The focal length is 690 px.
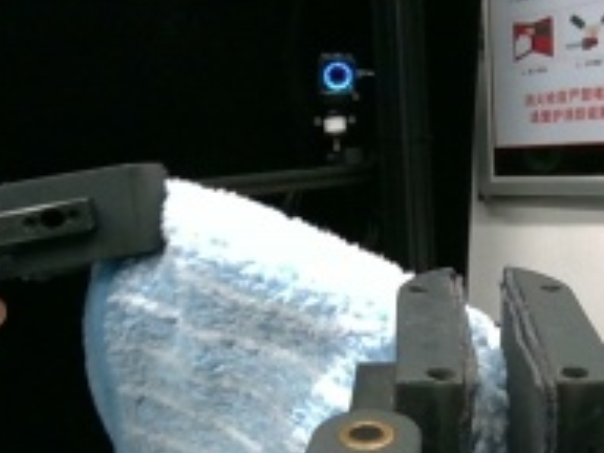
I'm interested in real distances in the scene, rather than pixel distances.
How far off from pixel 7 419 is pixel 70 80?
0.559 metres

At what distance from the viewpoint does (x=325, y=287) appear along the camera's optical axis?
0.142 metres

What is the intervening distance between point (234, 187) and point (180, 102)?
17.0 cm

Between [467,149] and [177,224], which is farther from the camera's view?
[467,149]

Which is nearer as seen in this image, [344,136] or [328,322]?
[328,322]

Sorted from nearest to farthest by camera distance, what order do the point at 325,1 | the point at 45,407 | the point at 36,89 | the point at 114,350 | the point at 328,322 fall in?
1. the point at 328,322
2. the point at 114,350
3. the point at 36,89
4. the point at 45,407
5. the point at 325,1

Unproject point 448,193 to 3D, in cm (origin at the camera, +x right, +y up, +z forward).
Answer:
(29.6, 6.7, 136.0)

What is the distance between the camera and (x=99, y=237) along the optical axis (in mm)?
190

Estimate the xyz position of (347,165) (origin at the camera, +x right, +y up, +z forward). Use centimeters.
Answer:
(9.6, 12.1, 139.0)

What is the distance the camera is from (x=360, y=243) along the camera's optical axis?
4.878ft

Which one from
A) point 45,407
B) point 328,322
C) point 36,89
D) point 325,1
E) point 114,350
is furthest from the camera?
point 325,1

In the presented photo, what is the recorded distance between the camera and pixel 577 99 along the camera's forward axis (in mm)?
1329

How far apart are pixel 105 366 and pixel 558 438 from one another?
0.142m

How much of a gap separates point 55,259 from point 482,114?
1438mm

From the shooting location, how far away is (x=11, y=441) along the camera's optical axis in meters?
1.199

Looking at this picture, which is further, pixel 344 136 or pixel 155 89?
pixel 344 136

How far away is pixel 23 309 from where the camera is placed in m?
1.189

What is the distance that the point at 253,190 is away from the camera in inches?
50.04

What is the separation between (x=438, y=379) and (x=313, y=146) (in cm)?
135.1

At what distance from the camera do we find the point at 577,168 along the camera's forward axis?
1350 mm

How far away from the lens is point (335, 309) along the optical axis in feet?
0.442

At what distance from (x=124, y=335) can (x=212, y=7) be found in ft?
3.812

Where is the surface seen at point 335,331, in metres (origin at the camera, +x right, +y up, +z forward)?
(0.007, -0.020, 0.131)
